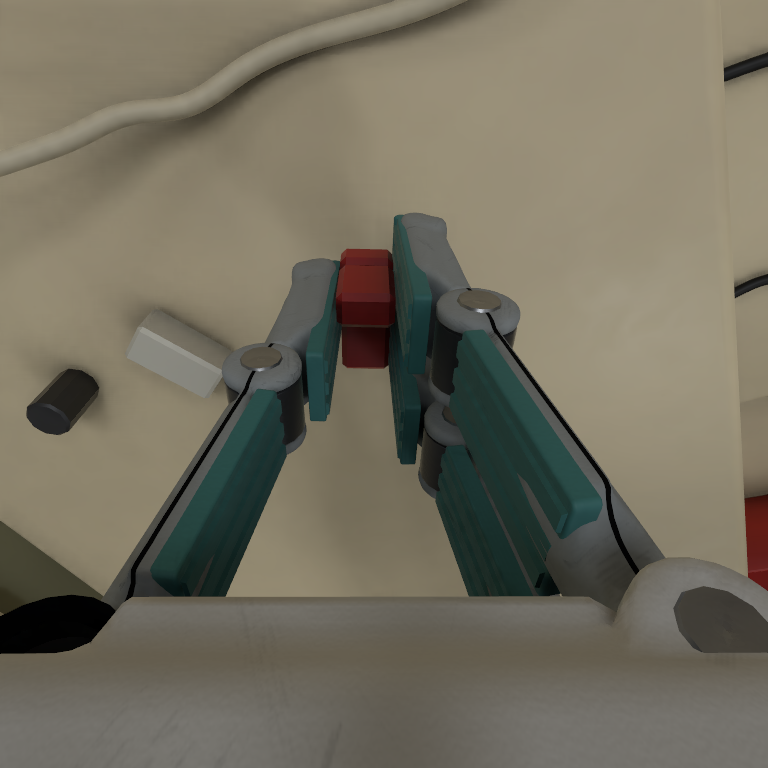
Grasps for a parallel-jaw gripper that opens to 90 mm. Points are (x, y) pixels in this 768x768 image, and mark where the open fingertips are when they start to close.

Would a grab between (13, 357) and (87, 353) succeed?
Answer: No

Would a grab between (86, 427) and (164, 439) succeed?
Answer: No

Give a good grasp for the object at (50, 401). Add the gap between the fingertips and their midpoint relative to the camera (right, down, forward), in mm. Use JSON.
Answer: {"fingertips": [[29, 361], [115, 417]], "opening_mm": 41, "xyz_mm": [-138, 3, 222]}

